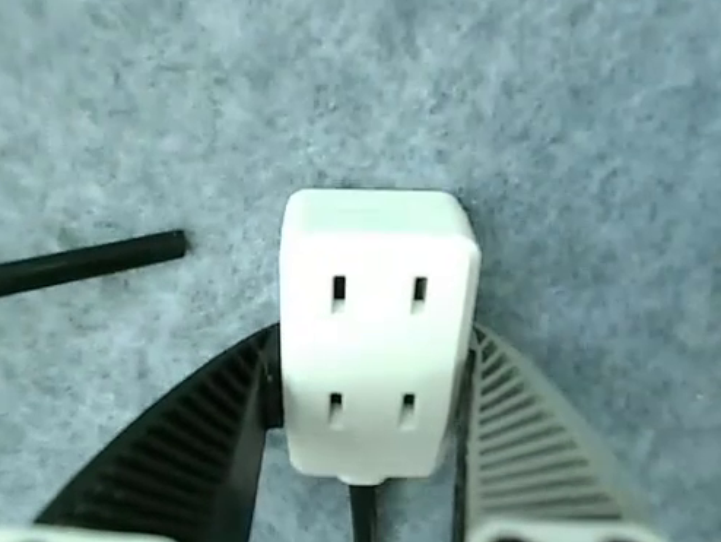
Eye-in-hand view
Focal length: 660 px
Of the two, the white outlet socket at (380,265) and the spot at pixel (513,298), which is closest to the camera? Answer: the white outlet socket at (380,265)
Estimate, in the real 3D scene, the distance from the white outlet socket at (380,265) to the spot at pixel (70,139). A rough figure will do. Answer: about 55 mm
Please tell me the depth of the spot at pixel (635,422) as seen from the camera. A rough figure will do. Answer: about 132 mm
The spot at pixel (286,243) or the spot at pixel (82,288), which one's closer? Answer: the spot at pixel (286,243)
